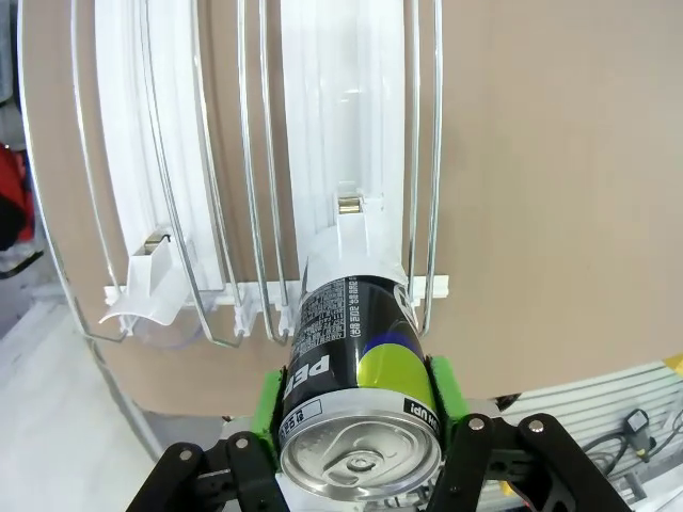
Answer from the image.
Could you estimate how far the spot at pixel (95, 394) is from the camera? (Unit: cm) 135.3 centimetres
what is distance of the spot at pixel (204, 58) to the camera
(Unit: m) 0.189 metres
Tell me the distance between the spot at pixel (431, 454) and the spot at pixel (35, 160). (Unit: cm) 29.8 centimetres
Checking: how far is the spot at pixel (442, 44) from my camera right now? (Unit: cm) 18.9 centimetres
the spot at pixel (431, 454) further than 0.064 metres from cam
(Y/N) Y
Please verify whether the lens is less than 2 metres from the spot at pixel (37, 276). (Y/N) Y
